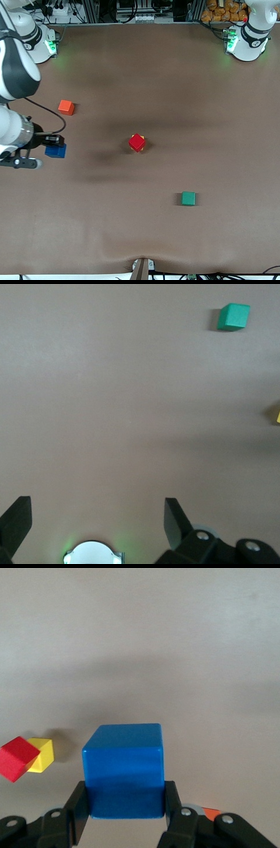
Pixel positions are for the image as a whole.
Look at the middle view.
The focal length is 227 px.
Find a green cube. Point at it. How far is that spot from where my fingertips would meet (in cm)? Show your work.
Where the fingertips would meet: at (98, 511), depth ~ 16.4 cm
Green cube: at (234, 316), depth ~ 53.6 cm
Forward = object depth - fingertip depth = 53.6 - 16.4 = 37.2 cm
Right of the fingertips ~ 30.1 cm
Down from the fingertips ~ -32.4 cm
Straight-line distance = sqrt(forward**2 + right**2 + down**2) = sqrt(37.2**2 + 30.1**2 + (-32.4)**2) = 57.8 cm
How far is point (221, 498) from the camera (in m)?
0.680
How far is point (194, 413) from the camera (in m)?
0.629
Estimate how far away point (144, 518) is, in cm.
70.3
